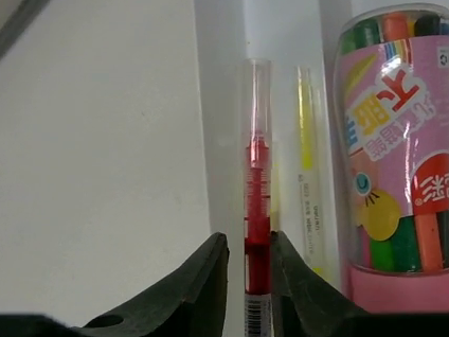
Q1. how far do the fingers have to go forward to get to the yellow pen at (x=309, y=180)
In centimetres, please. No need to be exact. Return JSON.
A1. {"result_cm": 6}

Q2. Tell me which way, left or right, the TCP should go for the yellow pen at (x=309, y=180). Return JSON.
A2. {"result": "right"}

